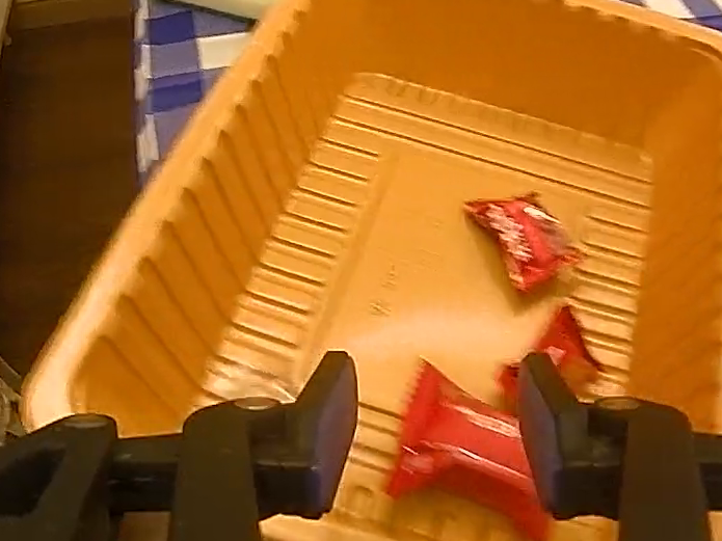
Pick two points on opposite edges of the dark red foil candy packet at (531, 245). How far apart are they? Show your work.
Physical size ~ 4.0 cm
Endpoints: (503, 200), (553, 279)
Size in the image = sqrt((553 - 503)**2 + (279 - 200)**2) = 93 px
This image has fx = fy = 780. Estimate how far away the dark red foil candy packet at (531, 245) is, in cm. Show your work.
Depth = focal length * physical size / size in the image = 780 * 4.0 / 93 = 33.5 cm
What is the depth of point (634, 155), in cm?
38.2
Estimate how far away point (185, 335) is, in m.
0.266
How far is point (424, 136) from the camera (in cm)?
37.0
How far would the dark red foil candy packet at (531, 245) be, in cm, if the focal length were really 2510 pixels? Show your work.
Depth = focal length * physical size / size in the image = 2510 * 4.0 / 93 = 108.0 cm
